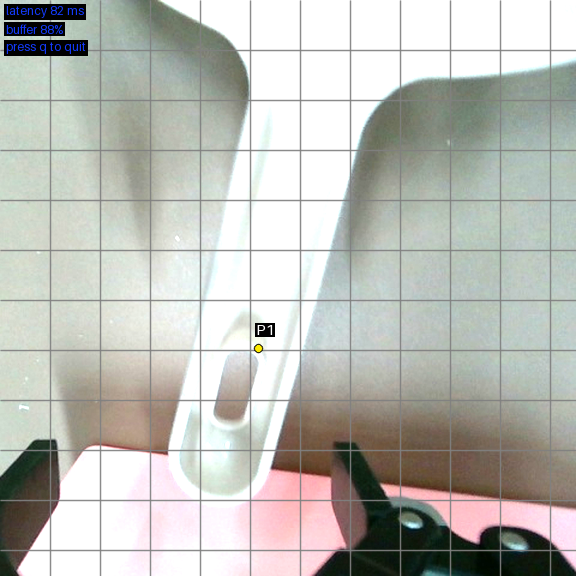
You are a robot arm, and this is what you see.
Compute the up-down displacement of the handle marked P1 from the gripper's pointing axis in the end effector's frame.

Up: 4.7 cm

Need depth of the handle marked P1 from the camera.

Approximately 14.1 cm

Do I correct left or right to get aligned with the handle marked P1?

Right

